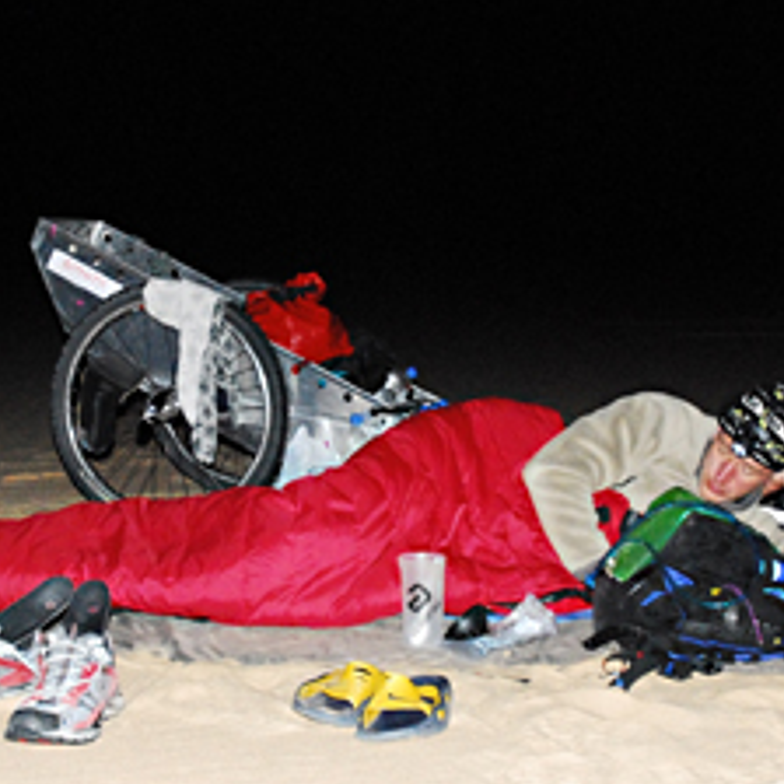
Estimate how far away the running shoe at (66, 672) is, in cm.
262.9
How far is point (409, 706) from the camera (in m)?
2.561
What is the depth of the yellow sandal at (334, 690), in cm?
263.7
